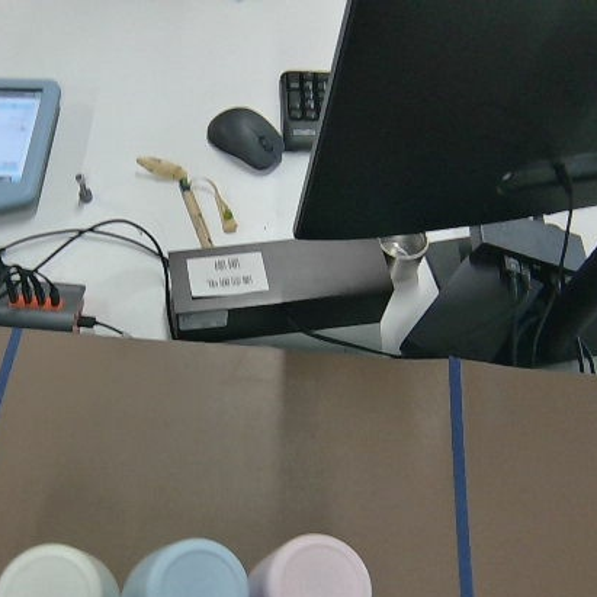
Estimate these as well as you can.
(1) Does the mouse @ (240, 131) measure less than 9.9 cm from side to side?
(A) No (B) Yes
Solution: B
